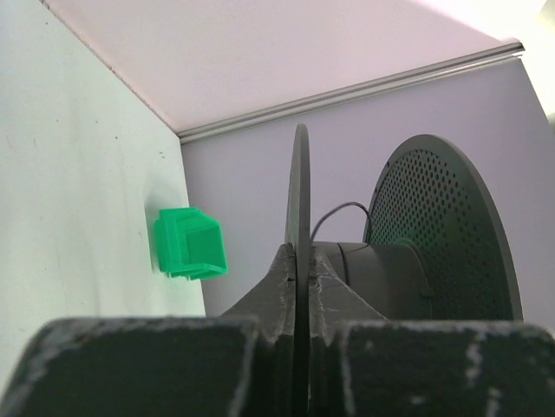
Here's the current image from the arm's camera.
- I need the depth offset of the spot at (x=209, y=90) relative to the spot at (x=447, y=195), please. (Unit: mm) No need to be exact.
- Approx. 735 millimetres
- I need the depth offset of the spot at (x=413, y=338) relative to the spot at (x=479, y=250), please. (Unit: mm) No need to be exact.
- Approx. -102 millimetres
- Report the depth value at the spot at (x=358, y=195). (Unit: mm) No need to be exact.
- Approx. 939 millimetres
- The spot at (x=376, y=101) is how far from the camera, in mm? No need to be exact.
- Approx. 992 millimetres
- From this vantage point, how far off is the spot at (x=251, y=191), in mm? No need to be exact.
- Approx. 989 millimetres
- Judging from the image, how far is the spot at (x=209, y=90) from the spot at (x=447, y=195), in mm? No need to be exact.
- Approx. 817 millimetres
